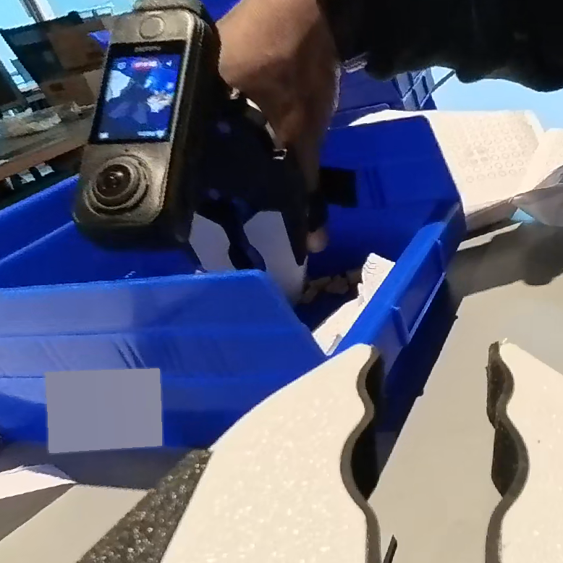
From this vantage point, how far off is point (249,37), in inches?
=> Roughly 13.2 in.
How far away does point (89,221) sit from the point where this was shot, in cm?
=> Point (89,221) sits about 27.6 cm away.
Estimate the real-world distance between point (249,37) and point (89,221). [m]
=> Estimated: 0.129 m.
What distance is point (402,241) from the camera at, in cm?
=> I'd say 41.0 cm.
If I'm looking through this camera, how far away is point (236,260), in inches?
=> 15.6 in from the camera.
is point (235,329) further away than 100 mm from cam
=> Yes.
